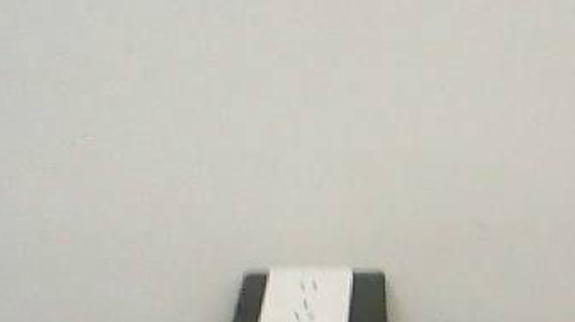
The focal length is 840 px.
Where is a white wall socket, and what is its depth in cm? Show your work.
Position in the image: (306, 299)
Edges: (264, 302), (350, 304)
Size in pixels = sqrt((350 - 264)^2 + (304 - 302)^2) = 86 px
Actual size ≈ 8.5 cm
Distance from the camera = focal length * actual size / size in pixels = 840 * 8.5 / 86 = 83.0 cm
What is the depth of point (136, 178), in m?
0.861
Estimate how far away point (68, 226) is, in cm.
87.8
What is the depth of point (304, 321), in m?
0.804
